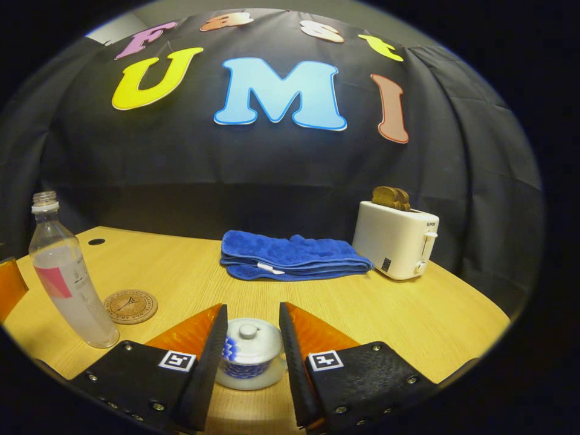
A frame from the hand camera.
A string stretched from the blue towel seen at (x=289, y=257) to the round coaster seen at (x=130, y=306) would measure 337 millimeters.
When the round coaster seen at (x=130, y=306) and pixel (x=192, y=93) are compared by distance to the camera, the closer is the round coaster seen at (x=130, y=306).
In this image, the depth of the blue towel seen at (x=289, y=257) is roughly 426 millimeters.
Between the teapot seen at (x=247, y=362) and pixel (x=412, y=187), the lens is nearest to the teapot seen at (x=247, y=362).
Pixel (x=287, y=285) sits 349 millimeters from the camera.
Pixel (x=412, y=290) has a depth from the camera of 325 millimeters.
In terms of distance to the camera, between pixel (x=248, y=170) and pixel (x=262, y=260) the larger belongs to pixel (x=248, y=170).
